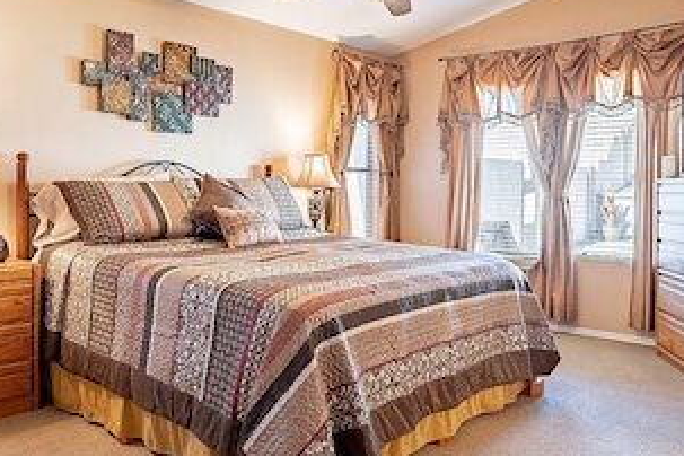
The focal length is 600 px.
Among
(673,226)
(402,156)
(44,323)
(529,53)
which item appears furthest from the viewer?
(402,156)

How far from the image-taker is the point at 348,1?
4.67 metres

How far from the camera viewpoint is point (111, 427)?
2840mm

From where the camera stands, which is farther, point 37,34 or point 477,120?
point 477,120

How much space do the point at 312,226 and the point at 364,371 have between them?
2527 millimetres

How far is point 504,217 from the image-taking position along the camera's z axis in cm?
544

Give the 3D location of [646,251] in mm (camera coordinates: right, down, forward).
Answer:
(2247, 163, 4596)

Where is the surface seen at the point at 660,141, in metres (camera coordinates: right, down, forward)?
(2.32, -0.65, 4.51)

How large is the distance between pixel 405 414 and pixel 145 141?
270cm

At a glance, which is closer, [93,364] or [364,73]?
[93,364]

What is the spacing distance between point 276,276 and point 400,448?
0.89 m

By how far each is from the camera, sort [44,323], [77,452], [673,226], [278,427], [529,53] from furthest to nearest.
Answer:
[529,53]
[673,226]
[44,323]
[77,452]
[278,427]

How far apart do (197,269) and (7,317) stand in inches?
45.0

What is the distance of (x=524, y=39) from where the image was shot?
16.9 ft

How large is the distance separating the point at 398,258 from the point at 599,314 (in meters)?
2.57

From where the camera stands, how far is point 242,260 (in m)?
2.87

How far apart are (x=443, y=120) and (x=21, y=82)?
359 cm

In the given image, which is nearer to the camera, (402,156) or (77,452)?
(77,452)

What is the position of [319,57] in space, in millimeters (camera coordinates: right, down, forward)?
(-223, -1560, 5350)

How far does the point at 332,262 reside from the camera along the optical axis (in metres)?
2.88

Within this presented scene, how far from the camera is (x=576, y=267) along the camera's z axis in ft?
16.4

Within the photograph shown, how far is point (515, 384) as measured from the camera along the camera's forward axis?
3.36 meters

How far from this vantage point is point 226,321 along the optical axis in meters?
2.29
